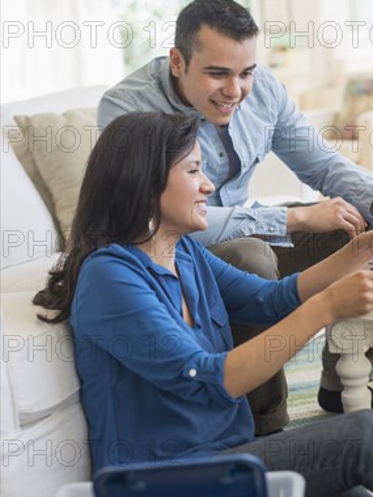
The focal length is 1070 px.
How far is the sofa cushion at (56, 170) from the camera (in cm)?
328.7
